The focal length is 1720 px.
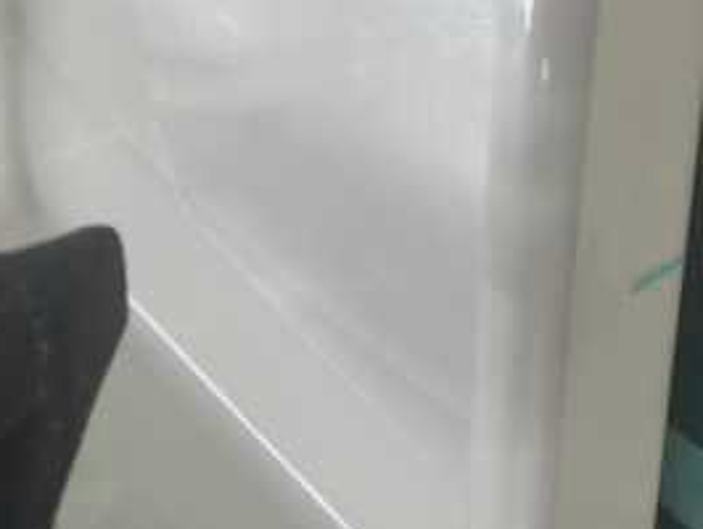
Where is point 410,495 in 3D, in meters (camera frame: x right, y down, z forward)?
(0.009, 0.035, 0.265)

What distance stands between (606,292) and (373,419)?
0.104 m

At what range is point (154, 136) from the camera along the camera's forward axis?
0.329 m

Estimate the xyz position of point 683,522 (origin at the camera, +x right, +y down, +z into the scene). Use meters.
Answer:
(0.039, 0.031, 0.204)

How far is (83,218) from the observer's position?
37.4 cm

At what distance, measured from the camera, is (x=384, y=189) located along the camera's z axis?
25.3cm

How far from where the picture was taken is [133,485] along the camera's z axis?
1.034 feet

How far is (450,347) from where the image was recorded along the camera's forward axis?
0.802 feet

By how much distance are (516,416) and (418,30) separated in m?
0.082

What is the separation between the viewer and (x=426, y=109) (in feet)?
0.778

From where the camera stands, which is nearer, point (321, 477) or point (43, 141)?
point (321, 477)

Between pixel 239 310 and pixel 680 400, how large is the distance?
12.4 cm

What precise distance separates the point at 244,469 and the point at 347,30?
0.095m

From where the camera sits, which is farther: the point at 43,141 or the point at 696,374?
the point at 43,141

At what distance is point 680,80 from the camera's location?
0.563ft

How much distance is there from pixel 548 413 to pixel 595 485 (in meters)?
0.017

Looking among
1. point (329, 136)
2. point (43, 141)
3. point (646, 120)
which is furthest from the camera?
point (43, 141)

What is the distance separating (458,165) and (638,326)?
0.060 meters

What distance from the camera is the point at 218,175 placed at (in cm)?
30.5

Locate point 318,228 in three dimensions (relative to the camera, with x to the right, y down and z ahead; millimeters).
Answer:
(-5, -6, 274)

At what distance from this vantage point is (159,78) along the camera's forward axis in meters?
0.320

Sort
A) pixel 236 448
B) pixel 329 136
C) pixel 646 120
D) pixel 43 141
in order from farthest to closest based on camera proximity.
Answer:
pixel 43 141 > pixel 236 448 > pixel 329 136 > pixel 646 120

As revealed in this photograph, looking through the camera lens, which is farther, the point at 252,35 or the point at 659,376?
the point at 252,35
